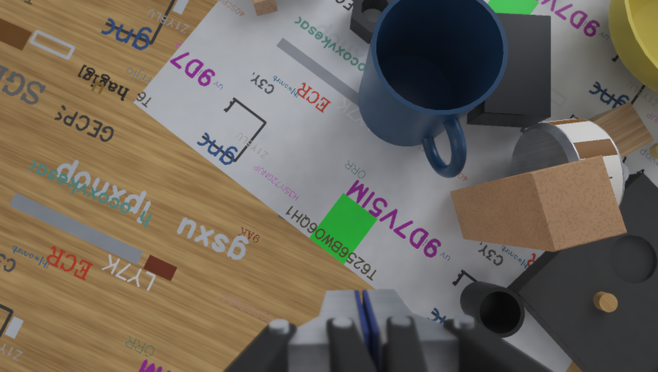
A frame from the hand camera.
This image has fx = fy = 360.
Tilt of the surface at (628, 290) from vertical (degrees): 90°
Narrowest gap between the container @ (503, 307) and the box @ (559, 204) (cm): 4 cm
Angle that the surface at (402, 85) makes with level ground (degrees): 0°
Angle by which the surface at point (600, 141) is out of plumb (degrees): 65°
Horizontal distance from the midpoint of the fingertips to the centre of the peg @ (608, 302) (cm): 21 cm
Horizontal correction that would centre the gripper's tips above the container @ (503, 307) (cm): 13 cm
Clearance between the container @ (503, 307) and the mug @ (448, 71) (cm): 9 cm
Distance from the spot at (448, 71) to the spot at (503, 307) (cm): 20 cm
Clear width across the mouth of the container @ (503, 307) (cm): 3 cm
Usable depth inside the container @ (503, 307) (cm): 3 cm
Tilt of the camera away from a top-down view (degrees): 5°
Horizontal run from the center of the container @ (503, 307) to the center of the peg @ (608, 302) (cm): 9 cm
